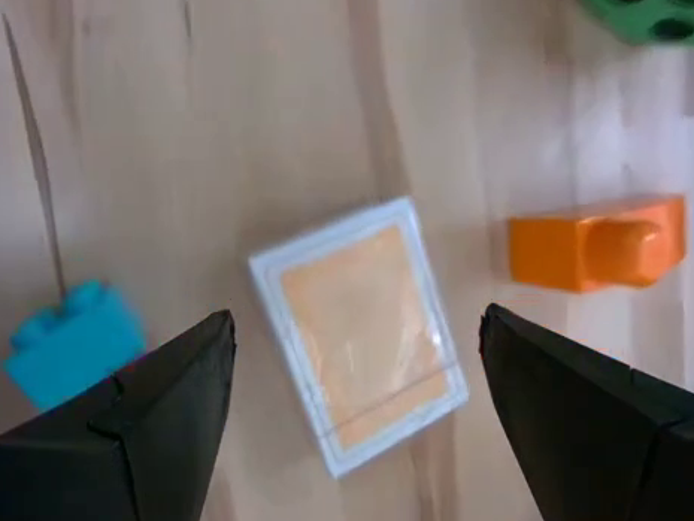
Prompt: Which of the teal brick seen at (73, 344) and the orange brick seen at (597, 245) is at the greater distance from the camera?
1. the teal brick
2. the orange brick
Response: 2

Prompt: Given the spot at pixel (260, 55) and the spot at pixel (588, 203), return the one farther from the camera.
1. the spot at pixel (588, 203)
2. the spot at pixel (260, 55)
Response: 1

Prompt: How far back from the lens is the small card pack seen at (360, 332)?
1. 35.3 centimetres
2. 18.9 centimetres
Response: 2

